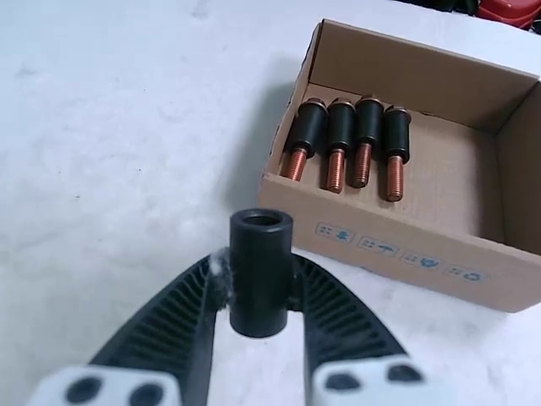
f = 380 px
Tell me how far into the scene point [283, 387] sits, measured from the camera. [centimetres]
17.0
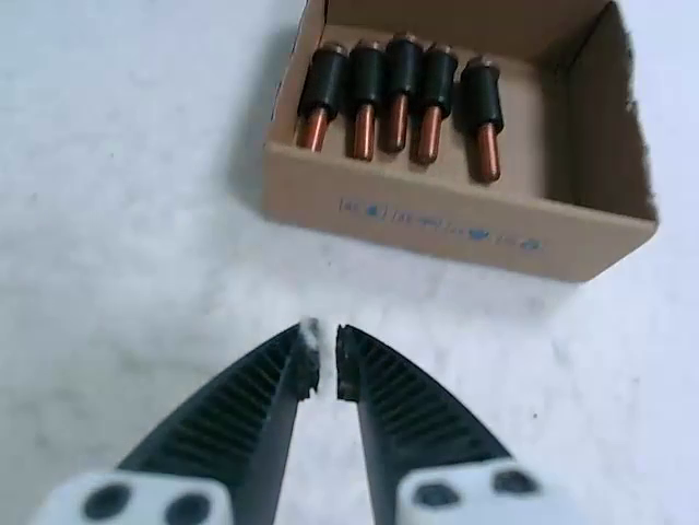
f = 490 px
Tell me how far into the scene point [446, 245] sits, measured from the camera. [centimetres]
20.4
